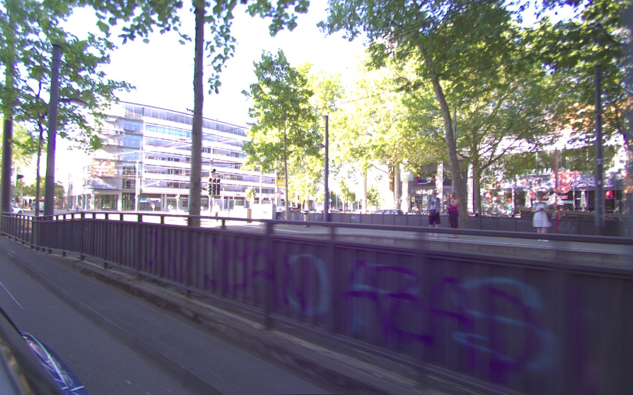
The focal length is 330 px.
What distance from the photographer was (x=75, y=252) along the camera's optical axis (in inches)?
269

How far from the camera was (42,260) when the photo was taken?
26.6 feet

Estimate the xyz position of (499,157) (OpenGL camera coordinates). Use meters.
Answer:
(17.83, 3.61, -31.17)

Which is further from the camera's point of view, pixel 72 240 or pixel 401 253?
pixel 401 253

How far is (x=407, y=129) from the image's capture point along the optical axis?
32146 mm

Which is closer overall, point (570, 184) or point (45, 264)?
point (45, 264)

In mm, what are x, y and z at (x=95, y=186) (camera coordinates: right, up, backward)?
(-48413, 2242, -73713)

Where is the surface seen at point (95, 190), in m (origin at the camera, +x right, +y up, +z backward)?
(-48.53, 1.20, -73.86)

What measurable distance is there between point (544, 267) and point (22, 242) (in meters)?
15.6

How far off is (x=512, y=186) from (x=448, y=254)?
1974 inches

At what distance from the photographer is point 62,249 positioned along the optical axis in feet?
25.1

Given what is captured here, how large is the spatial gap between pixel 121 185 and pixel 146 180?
18.0 ft

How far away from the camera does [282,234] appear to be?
16923mm

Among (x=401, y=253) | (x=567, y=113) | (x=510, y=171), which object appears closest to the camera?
(x=401, y=253)

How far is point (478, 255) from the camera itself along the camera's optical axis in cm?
1043

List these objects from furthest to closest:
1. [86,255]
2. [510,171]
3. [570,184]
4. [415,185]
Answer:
[415,185], [570,184], [510,171], [86,255]

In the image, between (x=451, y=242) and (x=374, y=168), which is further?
(x=374, y=168)

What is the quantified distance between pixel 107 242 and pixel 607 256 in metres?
11.6

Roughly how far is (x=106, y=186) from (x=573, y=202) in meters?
87.6

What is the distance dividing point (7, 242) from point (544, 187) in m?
59.6

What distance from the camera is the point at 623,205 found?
4395cm

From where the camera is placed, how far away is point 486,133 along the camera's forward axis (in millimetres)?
30246

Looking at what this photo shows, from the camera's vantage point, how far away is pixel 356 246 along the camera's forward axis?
12826mm
